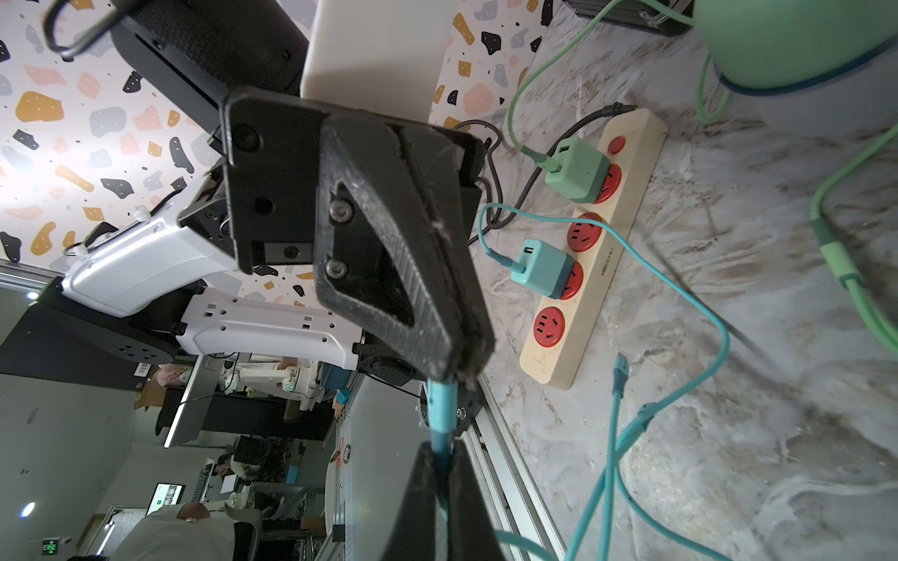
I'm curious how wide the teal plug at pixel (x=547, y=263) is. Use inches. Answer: Close to 1.9 inches.
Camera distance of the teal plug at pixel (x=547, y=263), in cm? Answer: Somewhere near 28.0 centimetres.
